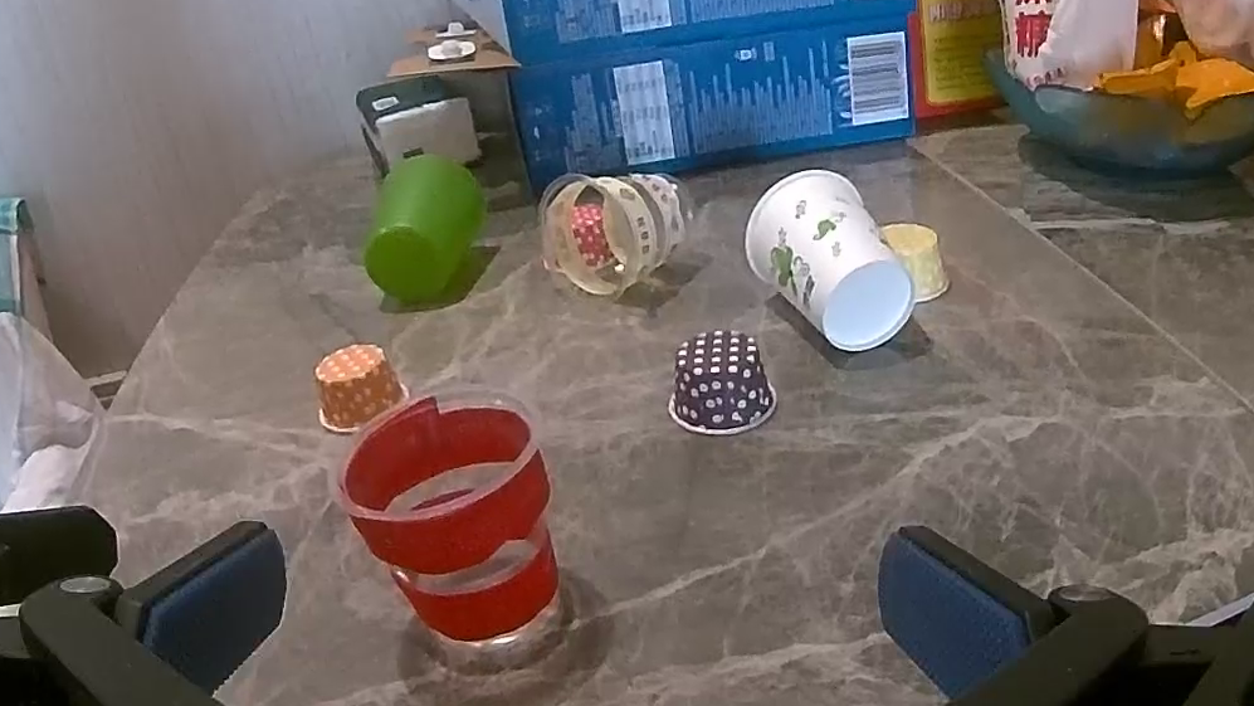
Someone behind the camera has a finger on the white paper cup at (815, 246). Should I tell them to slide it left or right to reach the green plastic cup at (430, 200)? left
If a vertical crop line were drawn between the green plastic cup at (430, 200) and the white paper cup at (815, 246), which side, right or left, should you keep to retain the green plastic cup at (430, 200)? left
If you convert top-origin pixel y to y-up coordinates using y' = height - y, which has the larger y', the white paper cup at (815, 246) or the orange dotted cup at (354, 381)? the white paper cup
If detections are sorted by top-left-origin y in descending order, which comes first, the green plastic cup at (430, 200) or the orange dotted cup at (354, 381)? the orange dotted cup
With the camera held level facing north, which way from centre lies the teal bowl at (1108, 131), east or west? east
